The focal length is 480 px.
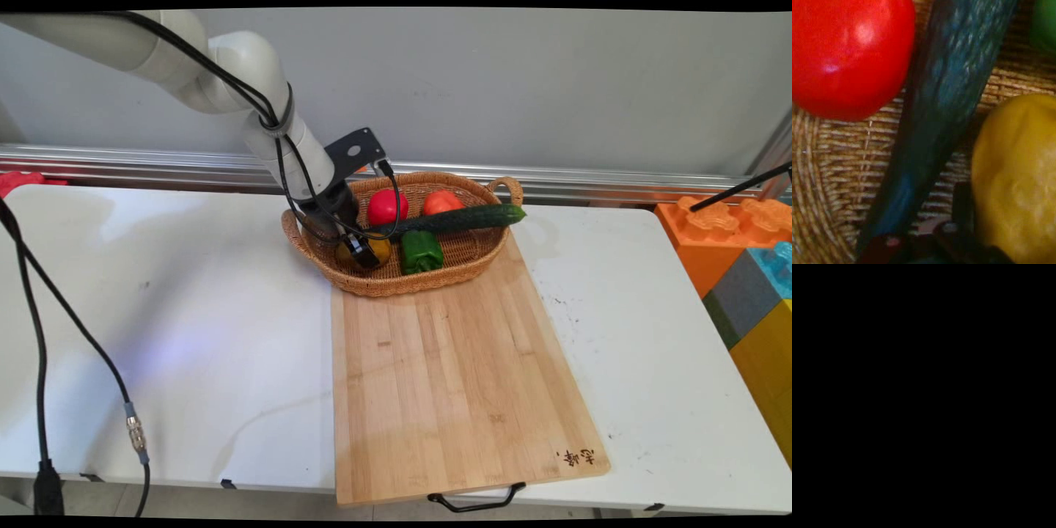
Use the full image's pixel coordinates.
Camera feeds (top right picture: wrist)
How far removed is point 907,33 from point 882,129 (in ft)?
0.184

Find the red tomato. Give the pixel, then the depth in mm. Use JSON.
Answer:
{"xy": [830, 26], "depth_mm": 188}

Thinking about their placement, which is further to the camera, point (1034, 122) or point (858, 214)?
point (858, 214)

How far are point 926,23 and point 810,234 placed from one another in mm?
114

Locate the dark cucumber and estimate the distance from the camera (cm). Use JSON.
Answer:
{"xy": [950, 74], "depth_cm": 18.9}

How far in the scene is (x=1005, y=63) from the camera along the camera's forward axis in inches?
9.20

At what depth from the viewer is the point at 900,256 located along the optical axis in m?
0.130

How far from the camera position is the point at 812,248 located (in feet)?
0.758

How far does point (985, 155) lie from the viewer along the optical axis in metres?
0.173

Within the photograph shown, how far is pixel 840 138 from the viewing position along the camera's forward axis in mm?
239

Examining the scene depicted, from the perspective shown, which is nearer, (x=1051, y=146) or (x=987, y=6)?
(x=1051, y=146)

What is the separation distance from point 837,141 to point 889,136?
1.02 inches

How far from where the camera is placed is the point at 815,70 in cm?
19.1

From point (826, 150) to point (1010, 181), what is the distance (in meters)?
0.111

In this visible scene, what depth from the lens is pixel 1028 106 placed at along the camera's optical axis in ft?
0.564

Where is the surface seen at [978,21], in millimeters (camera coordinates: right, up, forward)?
(21, 43, 185)

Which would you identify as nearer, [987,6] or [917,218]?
[987,6]

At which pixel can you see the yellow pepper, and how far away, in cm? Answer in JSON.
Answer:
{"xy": [1046, 180], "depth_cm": 15.5}

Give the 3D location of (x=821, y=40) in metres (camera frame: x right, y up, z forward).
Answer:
(-0.039, 0.035, 0.189)

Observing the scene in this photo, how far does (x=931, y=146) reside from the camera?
196 mm
